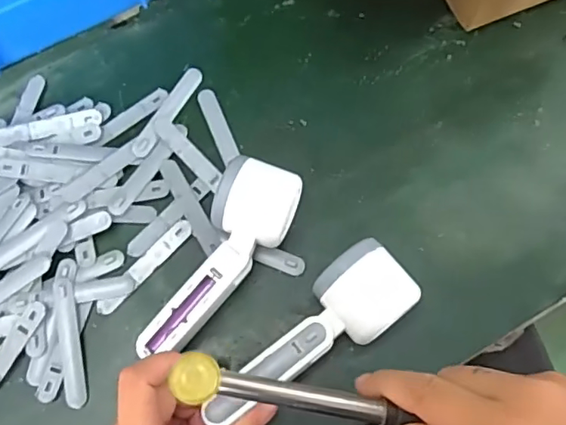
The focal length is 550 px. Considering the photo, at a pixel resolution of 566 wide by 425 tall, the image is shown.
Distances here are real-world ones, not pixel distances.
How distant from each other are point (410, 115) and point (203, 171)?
0.182 metres

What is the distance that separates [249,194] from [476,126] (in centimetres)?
20.3

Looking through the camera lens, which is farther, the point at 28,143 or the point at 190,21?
the point at 190,21

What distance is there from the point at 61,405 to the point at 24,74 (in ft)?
0.919

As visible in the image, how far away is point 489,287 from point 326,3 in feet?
0.946

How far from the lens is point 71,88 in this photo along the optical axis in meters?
0.475

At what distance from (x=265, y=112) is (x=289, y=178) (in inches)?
3.51

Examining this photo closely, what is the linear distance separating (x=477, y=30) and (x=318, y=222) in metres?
0.226

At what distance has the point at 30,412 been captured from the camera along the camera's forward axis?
15.62 inches

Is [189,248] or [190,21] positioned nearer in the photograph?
[189,248]

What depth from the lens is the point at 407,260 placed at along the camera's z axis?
1.395ft

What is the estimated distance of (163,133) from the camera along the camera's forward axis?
458 mm

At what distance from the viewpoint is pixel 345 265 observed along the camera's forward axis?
384 millimetres

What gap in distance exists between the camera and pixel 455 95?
1.549 ft

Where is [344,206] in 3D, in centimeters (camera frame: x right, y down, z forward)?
(5.0, -0.5, 44.6)

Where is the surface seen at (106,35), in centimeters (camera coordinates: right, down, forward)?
(-16.1, -16.1, 49.1)

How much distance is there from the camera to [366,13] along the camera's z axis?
49.9cm

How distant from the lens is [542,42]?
48.2cm

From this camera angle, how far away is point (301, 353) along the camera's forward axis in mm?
365

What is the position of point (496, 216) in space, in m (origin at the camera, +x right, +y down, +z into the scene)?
(0.168, 0.003, 0.437)
